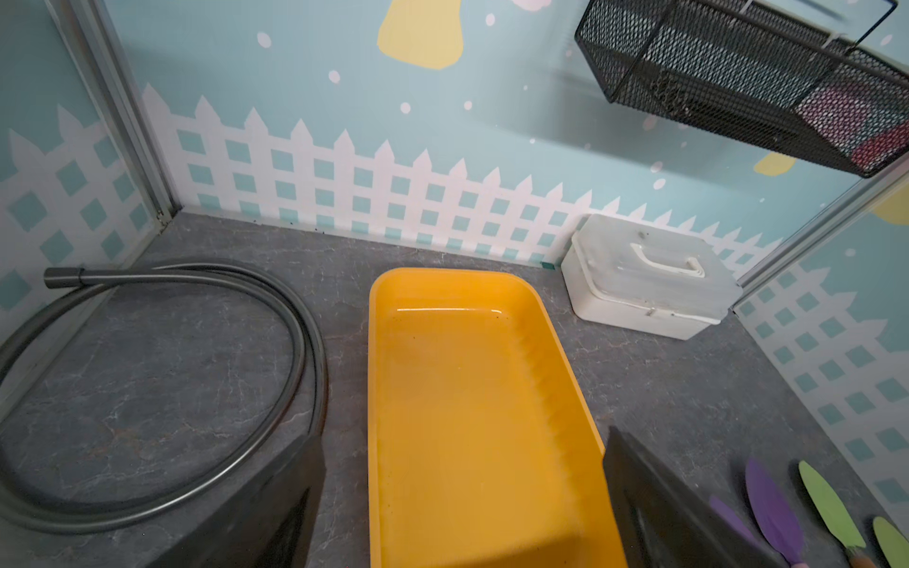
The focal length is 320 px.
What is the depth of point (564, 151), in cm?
51.9
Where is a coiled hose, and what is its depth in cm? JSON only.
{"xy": [99, 517], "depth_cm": 25.5}
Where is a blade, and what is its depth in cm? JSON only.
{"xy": [825, 498], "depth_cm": 46.7}
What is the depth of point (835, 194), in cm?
62.3
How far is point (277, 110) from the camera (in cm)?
43.9
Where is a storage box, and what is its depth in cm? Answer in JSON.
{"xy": [648, 279], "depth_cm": 50.7}
